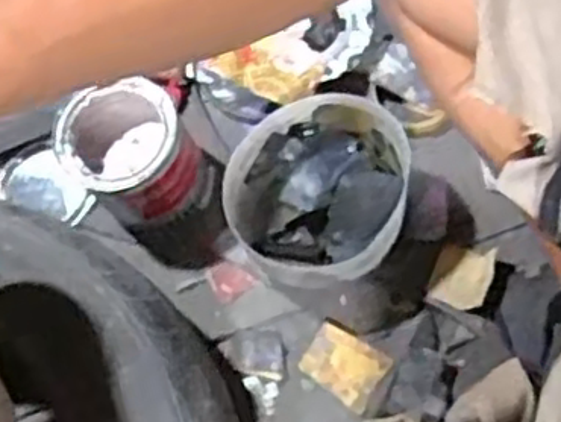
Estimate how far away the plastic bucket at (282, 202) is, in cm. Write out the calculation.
Edge pixels: (317, 95), (317, 289)
Real size ≈ 17.5 cm
Apparent size = 289 − 95 = 194 px
Focal length ≈ 920 px
Distance = focal length × real size ÷ apparent size = 920 × 17.5 ÷ 194 = 83.0 cm
